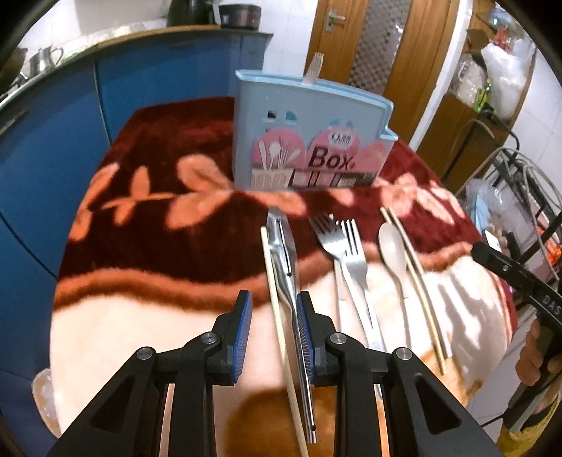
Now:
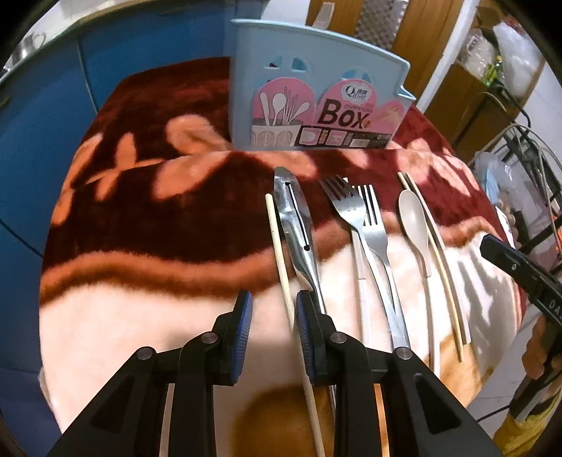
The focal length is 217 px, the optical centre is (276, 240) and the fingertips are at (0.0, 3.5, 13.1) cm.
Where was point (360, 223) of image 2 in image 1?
[342, 254]
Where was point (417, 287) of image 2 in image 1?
[394, 307]
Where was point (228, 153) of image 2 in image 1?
[231, 192]
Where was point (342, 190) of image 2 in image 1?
[327, 225]
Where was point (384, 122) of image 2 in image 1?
[368, 162]
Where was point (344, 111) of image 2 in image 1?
[331, 156]
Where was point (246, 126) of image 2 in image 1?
[247, 169]
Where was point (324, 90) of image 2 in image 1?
[313, 138]
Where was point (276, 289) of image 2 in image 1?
[267, 307]
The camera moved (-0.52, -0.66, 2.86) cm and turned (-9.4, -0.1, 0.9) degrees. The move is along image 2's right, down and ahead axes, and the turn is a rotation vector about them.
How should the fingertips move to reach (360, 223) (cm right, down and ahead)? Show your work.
Same point in image 1: (342, 254)
Lens distortion: too large to triangulate
Estimated depth ≈ 14.7 cm
Right of the camera ≈ 6.1 cm
Down from the camera ≈ -1.2 cm
Offset = (right, down, depth) − fingertips = (6.1, -1.2, 14.7) − (0.0, 3.5, 13.1) = (6.1, -4.7, 1.6) cm
Between the fingers? no
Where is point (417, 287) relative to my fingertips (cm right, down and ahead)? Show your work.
Same point in image 1: (394, 307)
Lens distortion: too large to triangulate
Estimated depth ≈ 13.8 cm
Right of the camera ≈ 10.8 cm
Down from the camera ≈ 3.6 cm
Offset = (right, down, depth) − fingertips = (10.8, 3.6, 13.8) − (0.0, 3.5, 13.1) = (10.8, 0.1, 0.7) cm
Between the fingers? no
